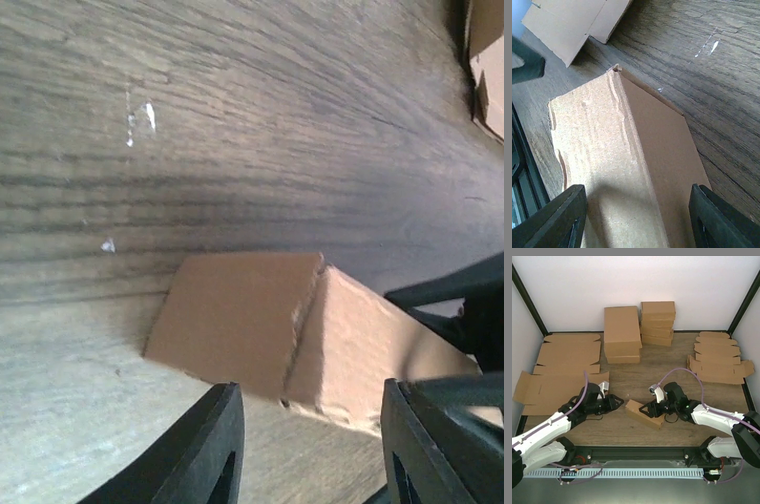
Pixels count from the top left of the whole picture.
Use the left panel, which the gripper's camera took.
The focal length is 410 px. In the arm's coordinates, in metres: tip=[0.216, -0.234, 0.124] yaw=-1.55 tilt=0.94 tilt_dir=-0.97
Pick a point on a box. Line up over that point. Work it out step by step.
Box: pixel (317, 336)
Going straight down, the gripper lands at: (104, 344)
Error right in the image ≈ 0.030 m
Error up in the image ≈ 0.009 m
Image right, in the arm's axes = (cos(yaw), sin(yaw)) = (cos(-1.55), sin(-1.55)) = (0.021, -1.000)
Image up, in the arm's axes = (-sin(yaw), cos(yaw)) = (1.000, 0.021)
Move = error right * image right + error up * image up = 0.030 * (0.021, -1.000) + 0.009 * (1.000, 0.021) = (0.010, -0.030) m
New position = tip + move = (0.216, -0.234) + (0.010, -0.030) = (0.226, -0.264) m
Distance to move = sqrt(0.010^2 + (-0.030)^2) = 0.032 m
Already lined up (within 0.02 m)? 0.032 >= 0.02, so no
